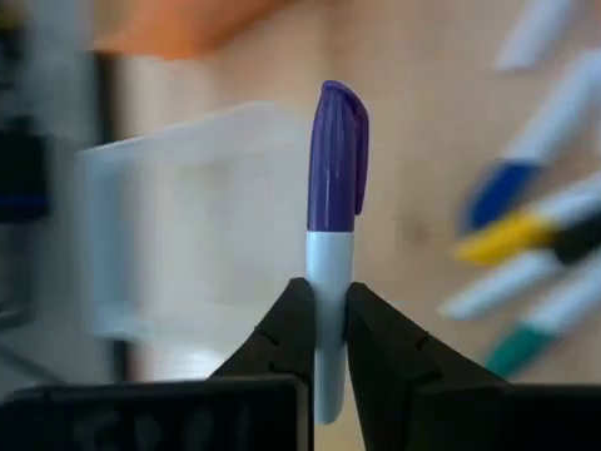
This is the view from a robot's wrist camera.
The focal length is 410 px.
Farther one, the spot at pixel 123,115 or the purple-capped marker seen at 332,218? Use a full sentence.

As for the spot at pixel 123,115 and the purple-capped marker seen at 332,218, the farther away is the spot at pixel 123,115.

